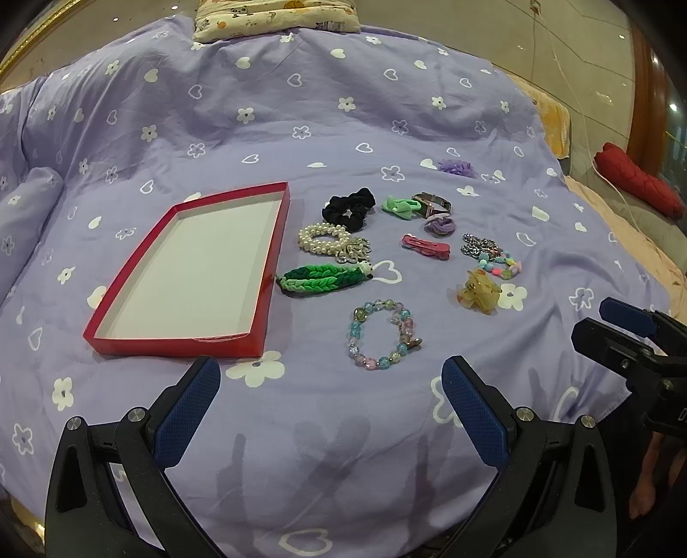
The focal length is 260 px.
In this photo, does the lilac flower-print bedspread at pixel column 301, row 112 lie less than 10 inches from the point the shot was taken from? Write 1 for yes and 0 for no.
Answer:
0
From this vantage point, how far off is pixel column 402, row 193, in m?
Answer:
0.400
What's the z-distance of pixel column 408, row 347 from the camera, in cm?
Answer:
19.0
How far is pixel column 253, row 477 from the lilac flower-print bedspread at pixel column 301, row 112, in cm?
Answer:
67.1
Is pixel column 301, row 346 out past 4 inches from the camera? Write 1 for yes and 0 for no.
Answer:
1
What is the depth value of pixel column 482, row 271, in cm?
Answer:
22.9
